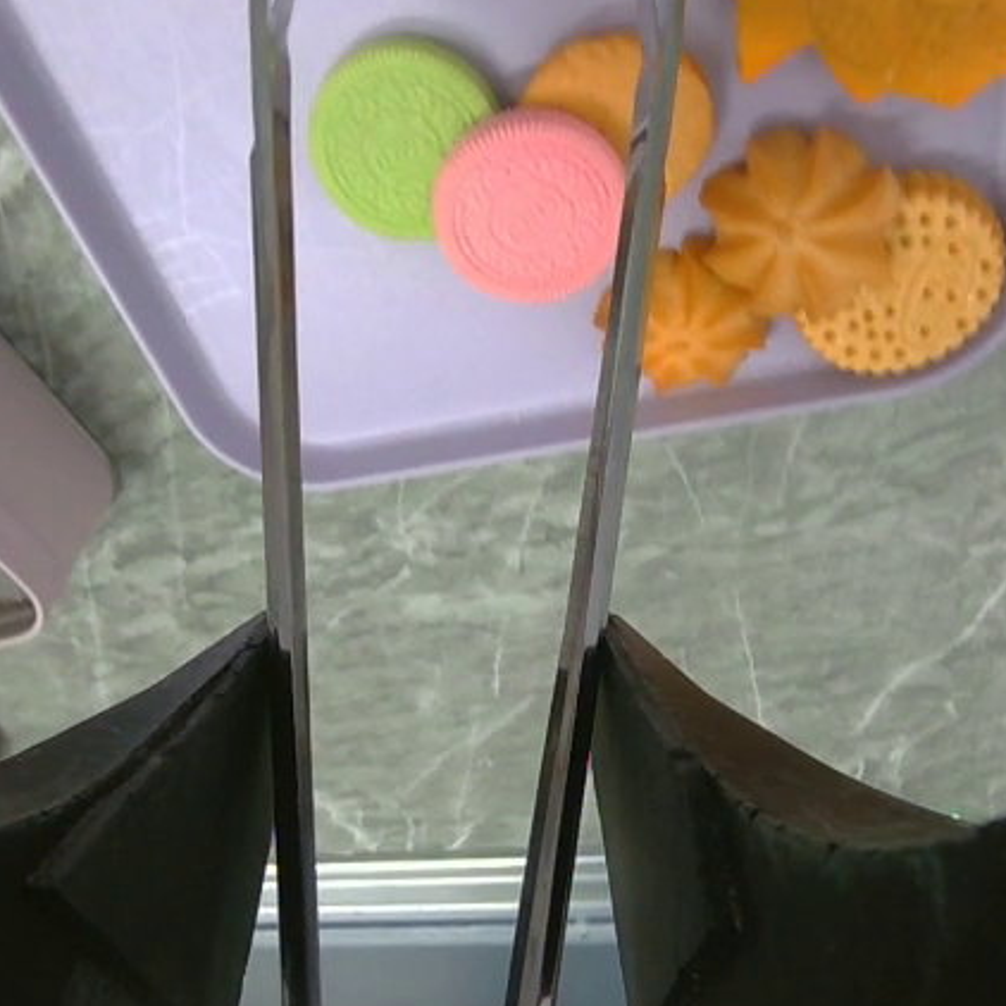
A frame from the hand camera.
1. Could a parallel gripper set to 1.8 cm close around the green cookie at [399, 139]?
No
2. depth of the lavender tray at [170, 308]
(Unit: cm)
Somewhere near 24.9 cm.
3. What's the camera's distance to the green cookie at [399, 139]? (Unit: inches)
I'd say 8.1 in.
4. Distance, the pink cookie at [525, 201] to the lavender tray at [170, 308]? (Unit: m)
0.103 m or so.
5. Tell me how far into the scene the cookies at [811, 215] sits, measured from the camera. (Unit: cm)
Approximately 19.9 cm.
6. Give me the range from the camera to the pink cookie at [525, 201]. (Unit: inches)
Approximately 8.1 in.
